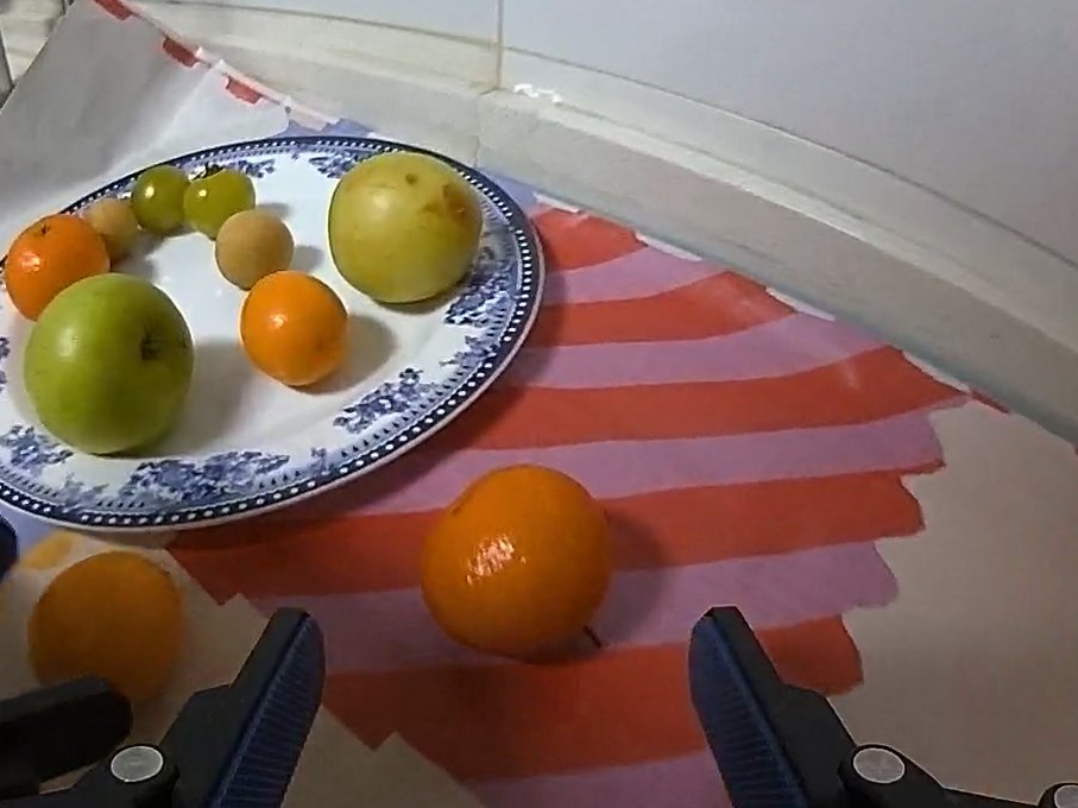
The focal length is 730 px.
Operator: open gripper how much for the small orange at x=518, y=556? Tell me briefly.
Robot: 0.037 meters or so.
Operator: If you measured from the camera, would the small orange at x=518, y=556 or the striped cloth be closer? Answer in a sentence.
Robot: The small orange sits closer.
